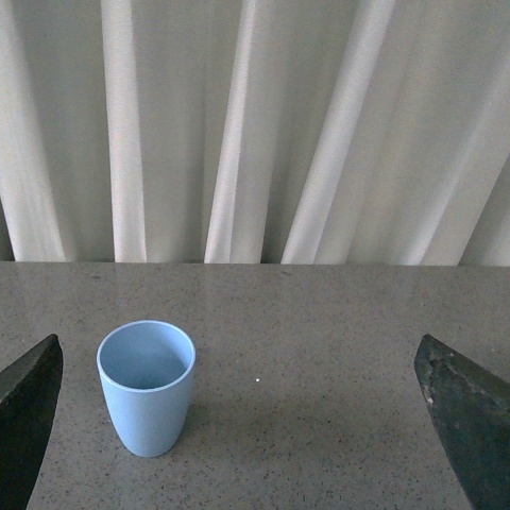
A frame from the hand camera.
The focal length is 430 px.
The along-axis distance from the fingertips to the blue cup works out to 8.3 inches.
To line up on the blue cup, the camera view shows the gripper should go down.
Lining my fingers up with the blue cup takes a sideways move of 2.0 inches left.
